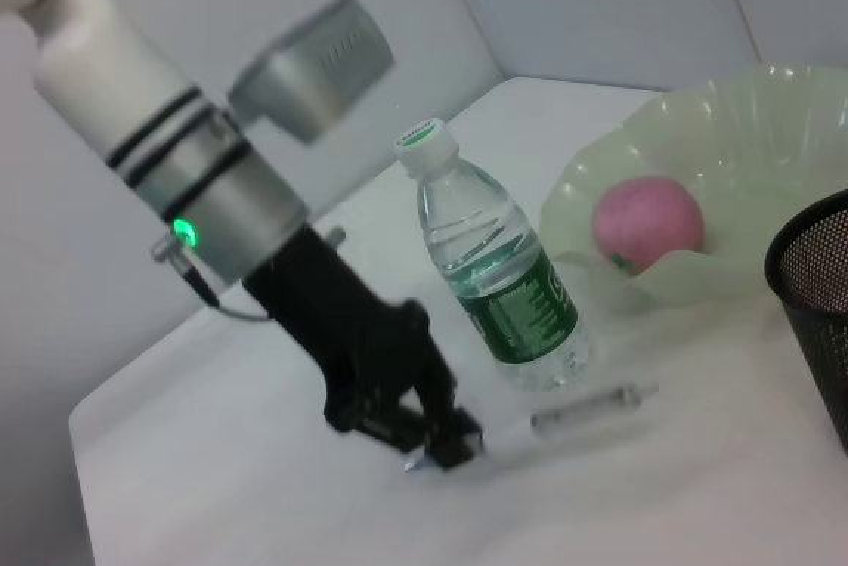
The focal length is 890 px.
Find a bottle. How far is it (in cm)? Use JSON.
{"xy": [494, 265], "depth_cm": 50.8}
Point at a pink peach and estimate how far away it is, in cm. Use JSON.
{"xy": [647, 222], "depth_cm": 55.0}
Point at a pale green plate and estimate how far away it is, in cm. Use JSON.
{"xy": [730, 166], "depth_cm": 63.1}
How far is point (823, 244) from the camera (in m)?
0.387
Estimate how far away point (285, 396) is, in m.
0.707
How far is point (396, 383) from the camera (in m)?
0.452
